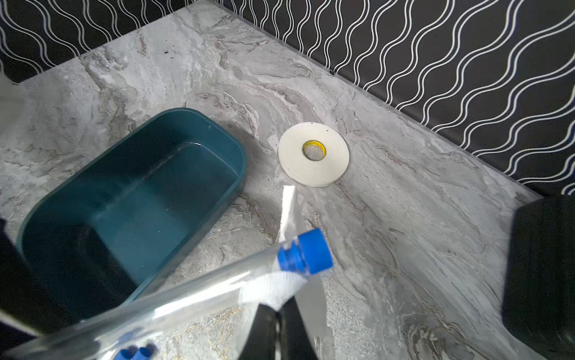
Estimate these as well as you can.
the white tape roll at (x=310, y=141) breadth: 4.8 inches
